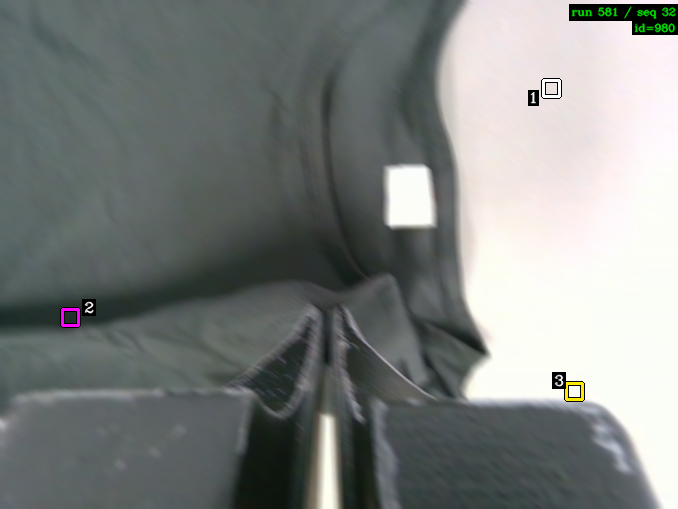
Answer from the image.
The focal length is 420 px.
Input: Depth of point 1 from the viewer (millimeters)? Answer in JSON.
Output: {"value_mm": 207}
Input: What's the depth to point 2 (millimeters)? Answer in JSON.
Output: {"value_mm": 275}
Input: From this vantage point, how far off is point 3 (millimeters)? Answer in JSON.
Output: {"value_mm": 253}
